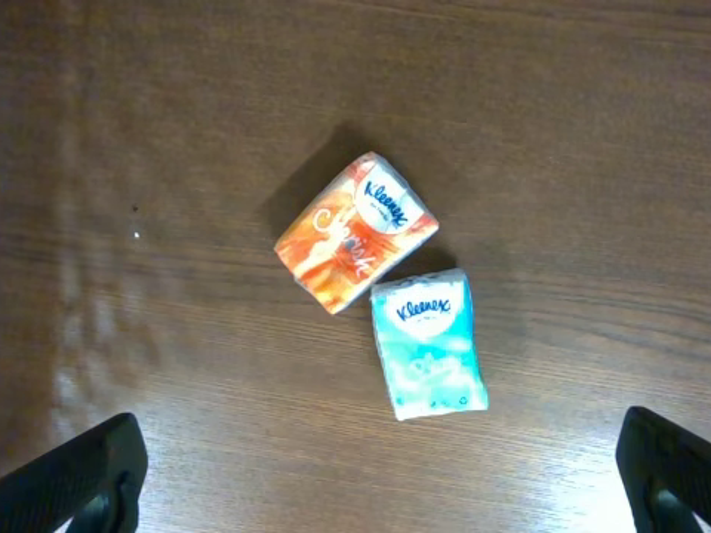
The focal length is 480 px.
**Question:** Direction in the image for moving the orange Kleenex pack at pixel [359, 231] to the teal Kleenex pack at pixel [425, 344]? Answer up or down.
**Answer:** Down

**Question:** Is the teal Kleenex pack at pixel [425, 344] more than 11 cm in width?
**Answer:** No

**Question:** Is the width of the orange Kleenex pack at pixel [359, 231] under 3 cm?
**Answer:** No

